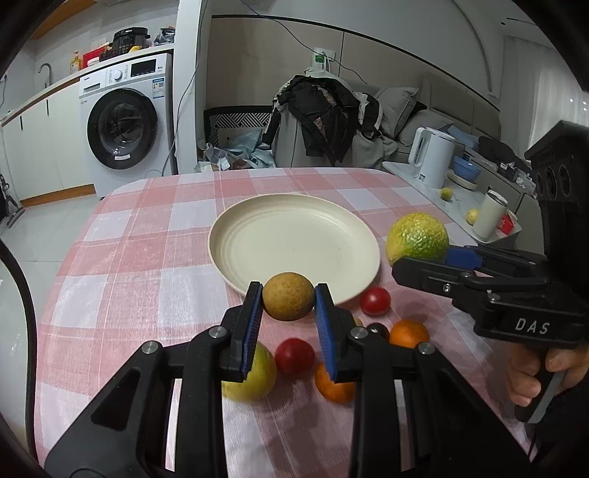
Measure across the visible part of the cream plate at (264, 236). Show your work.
True size ~ 22.8 cm
Opposite edges: (208, 238), (379, 255)
Size in pixels = sqrt((379 - 208)**2 + (255 - 238)**2) = 172 px
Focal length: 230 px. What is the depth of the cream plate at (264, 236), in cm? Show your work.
Depth = focal length * true size / size in pixels = 230 * 22.8 / 172 = 30.5 cm
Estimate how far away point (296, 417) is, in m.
0.15
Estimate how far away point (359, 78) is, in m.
1.99
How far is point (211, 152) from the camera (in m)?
1.39
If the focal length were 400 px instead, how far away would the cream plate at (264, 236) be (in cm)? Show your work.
Depth = focal length * true size / size in pixels = 400 * 22.8 / 172 = 53.0 cm
